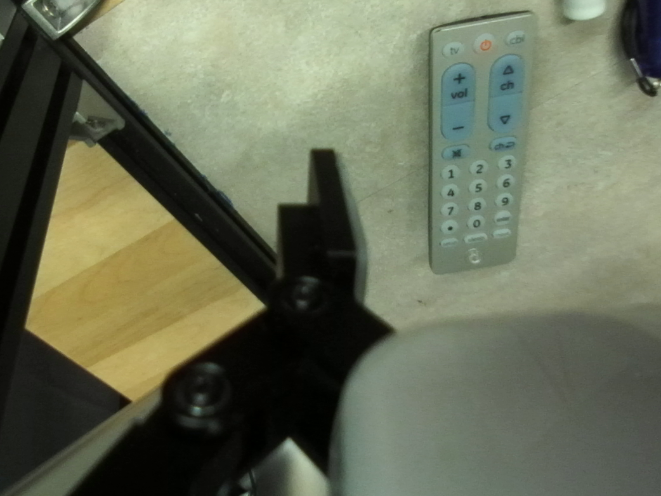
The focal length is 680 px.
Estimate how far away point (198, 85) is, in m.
0.327
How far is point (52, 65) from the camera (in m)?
0.279
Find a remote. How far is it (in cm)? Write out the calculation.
Pixel: (478, 142)
Edge pixels: (429, 142), (525, 143)
Apparent span = sqrt((525 - 429)**2 + (143 - 142)**2) = 96 px
Actual span ~ 4.8 cm
Distance = focal length * actual span / apparent span = 680 * 4.8 / 96 = 34.0 cm
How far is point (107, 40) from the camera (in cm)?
30.8
